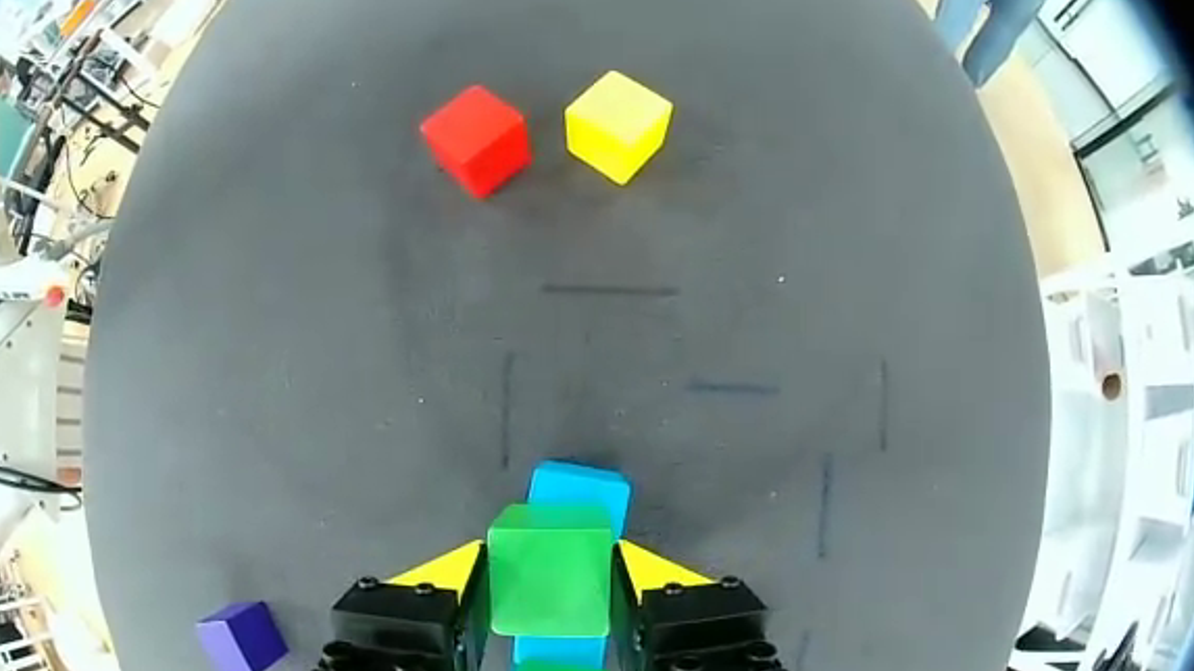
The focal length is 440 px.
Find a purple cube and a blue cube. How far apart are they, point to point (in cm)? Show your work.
Purple cube: pixel (240, 636), depth: about 13.0 cm
Blue cube: pixel (559, 480), depth: about 13.0 cm
Difference across the image: about 16.3 cm
Depth difference = 13.0 - 13.0 = 0.0 cm
Straight-line distance = sqrt(difference across the image^2 + depth difference^2) = sqrt(16.3^2 + 0.0^2) = 16.3 cm
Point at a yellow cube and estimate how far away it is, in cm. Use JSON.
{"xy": [619, 115], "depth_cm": 14.0}
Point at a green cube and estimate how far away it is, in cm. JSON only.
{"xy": [549, 553], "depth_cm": 9.7}
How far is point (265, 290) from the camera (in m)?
0.169
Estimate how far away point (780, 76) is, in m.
0.169
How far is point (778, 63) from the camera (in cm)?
17.0
